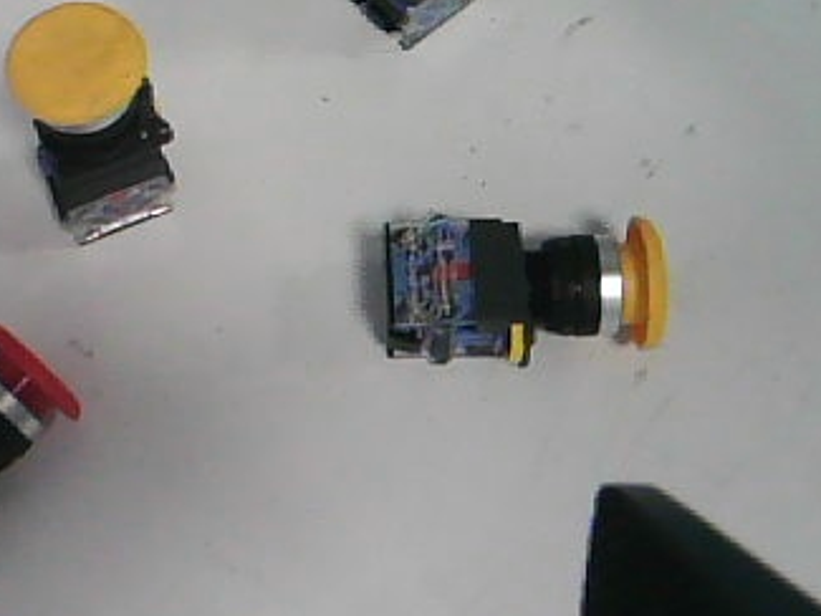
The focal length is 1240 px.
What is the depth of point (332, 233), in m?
0.384
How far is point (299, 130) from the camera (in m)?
0.400
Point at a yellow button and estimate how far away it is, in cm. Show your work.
Location: (77, 64)
Edge pixels: (8, 65), (147, 65)
Size in pixels = 147 - 8 = 139 px
Real size: about 3.7 cm
Distance = focal length * real size / size in pixels = 1240 * 3.7 / 139 = 33.0 cm
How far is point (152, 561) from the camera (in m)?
0.342
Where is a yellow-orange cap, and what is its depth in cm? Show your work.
Location: (645, 261)
Edge pixels: (645, 218), (645, 347)
Size in pixels = 347 - 218 = 129 px
Real size: about 3.6 cm
Distance = focal length * real size / size in pixels = 1240 * 3.6 / 129 = 34.6 cm
